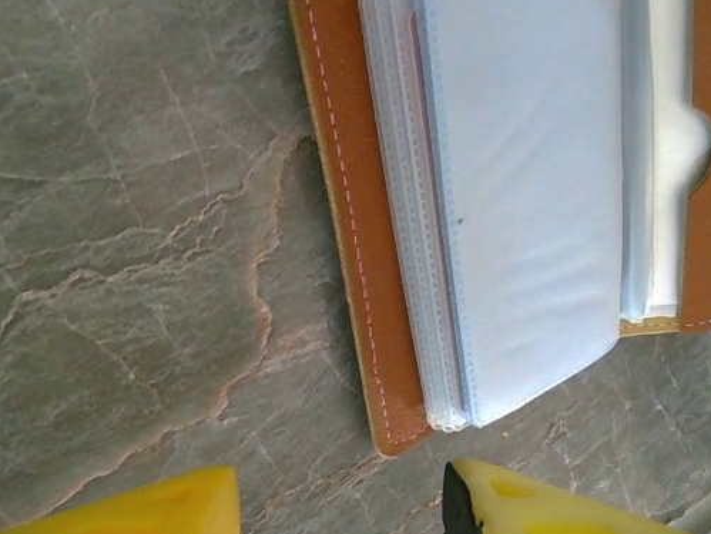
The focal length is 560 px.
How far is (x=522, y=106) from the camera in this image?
0.375ft

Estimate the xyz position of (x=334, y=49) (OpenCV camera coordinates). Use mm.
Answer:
(-4, -39, 102)

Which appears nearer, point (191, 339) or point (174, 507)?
point (174, 507)

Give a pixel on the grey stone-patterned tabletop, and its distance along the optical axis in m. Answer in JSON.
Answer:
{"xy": [69, 182], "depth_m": 0.093}

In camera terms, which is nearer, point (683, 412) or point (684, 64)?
point (684, 64)

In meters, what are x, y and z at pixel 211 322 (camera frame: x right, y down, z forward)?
(-0.029, 0.011, 0.110)

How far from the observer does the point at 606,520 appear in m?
0.070

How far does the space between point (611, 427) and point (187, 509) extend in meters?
0.155

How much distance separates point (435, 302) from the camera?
0.117 m

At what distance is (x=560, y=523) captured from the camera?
7.0 cm

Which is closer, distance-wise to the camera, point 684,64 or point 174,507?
point 174,507

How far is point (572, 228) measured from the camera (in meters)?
0.130

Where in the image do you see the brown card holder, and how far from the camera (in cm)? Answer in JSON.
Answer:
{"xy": [344, 227], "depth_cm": 11.0}

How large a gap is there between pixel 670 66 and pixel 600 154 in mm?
31

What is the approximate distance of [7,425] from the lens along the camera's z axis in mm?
95

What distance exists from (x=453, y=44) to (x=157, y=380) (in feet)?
0.275

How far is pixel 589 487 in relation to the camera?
185 mm

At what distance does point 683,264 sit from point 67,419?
0.505ft

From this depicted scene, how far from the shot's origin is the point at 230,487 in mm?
86
